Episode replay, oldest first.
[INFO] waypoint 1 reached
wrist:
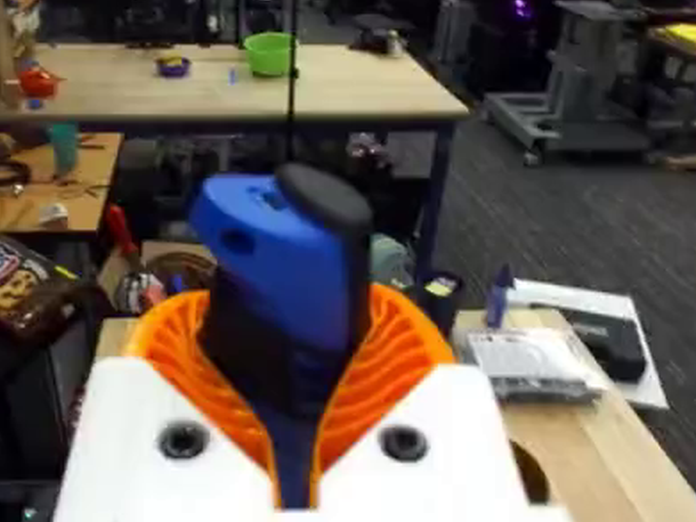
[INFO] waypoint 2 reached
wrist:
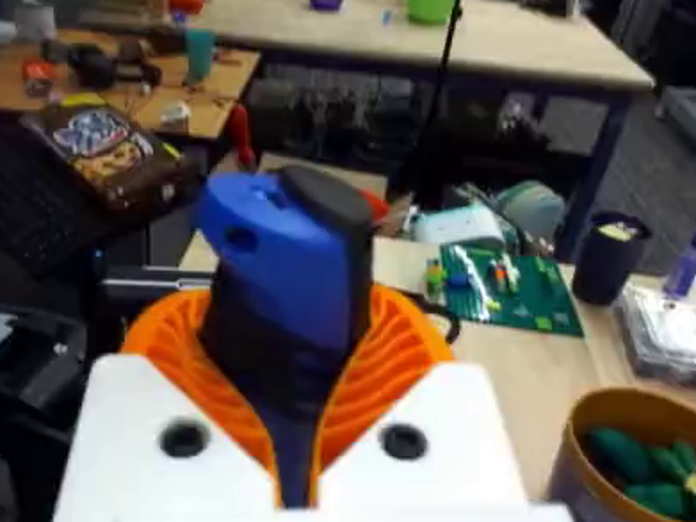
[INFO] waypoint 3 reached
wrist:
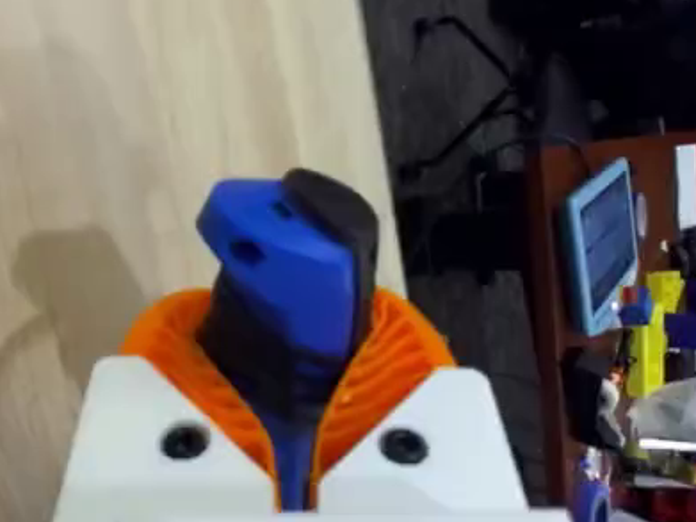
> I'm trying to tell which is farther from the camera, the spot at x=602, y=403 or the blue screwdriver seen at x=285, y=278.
the spot at x=602, y=403
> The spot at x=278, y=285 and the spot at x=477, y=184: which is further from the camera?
the spot at x=477, y=184
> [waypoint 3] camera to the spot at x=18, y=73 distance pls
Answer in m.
~0.23 metres
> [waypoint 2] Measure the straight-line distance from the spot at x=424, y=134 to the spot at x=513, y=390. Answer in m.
~1.71 metres
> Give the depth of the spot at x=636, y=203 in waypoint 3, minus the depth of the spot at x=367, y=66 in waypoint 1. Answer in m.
-1.56 metres
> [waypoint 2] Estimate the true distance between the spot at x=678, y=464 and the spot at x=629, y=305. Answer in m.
~0.31 metres
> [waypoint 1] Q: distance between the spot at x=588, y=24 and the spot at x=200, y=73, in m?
~2.68 metres
